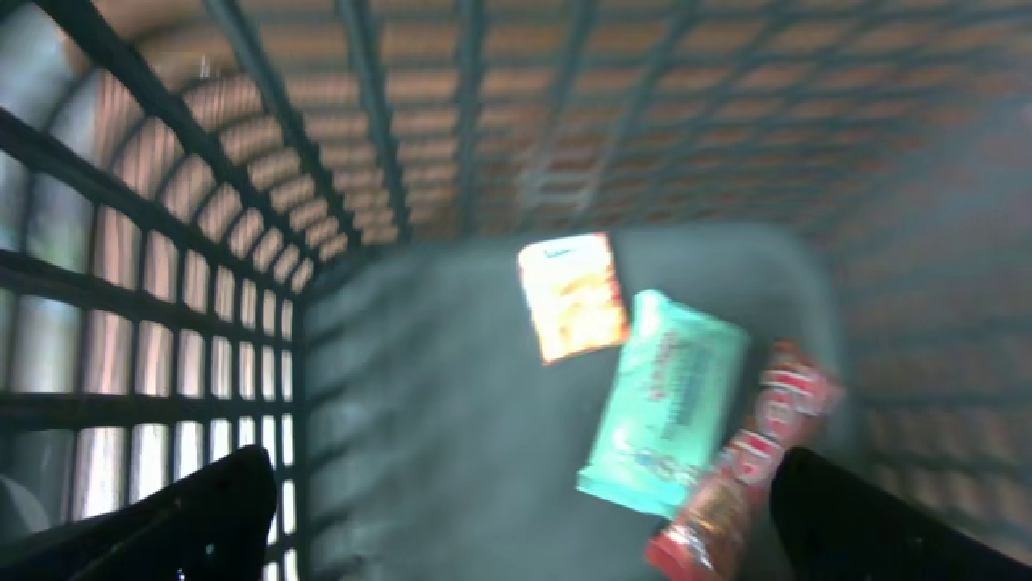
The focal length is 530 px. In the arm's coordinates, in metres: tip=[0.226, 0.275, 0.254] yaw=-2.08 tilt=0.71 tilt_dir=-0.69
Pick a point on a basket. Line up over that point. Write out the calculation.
Basket: at (418, 444)
Going straight down, the gripper lands at: (459, 435)
Gap right in the picture ≈ -0.025 m
Gap up in the picture ≈ -0.006 m
Picture right, in the arm's axes = (cos(yaw), sin(yaw)) = (cos(-2.08), sin(-2.08)) = (-0.487, -0.873)
Picture up, in the arm's axes = (-sin(yaw), cos(yaw)) = (0.873, -0.487)
Move = gap right × picture right + gap up × picture up = -0.025 × (-0.487, -0.873) + (-0.006) × (0.873, -0.487) = (0.007, 0.025) m
Goal = tip + move = (0.226, 0.275) + (0.007, 0.025) = (0.233, 0.300) m
Distance to move = √(0.007² + 0.025²) = 0.026 m
Already lined up (within 0.02 m)? 0.026 ≥ 0.02, so no
